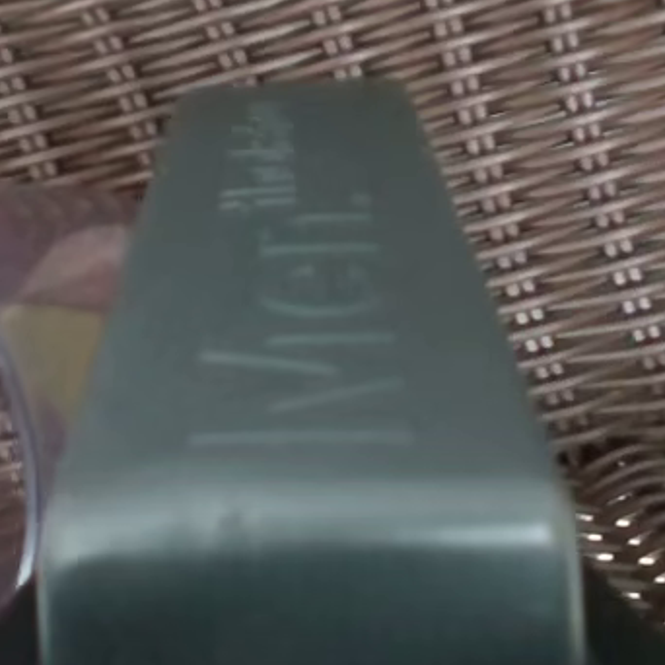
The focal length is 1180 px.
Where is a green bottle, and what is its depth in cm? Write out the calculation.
Position in the image: (304, 450)
Opposite edges: (82, 411), (531, 411)
Size in the image = 531 - 82 = 449 px
Real size ≈ 3.2 cm
Distance = focal length · real size / size in the image = 1180 · 3.2 / 449 = 8.4 cm
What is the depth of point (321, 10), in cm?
22.9
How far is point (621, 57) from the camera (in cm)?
22.6
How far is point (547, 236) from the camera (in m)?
0.232
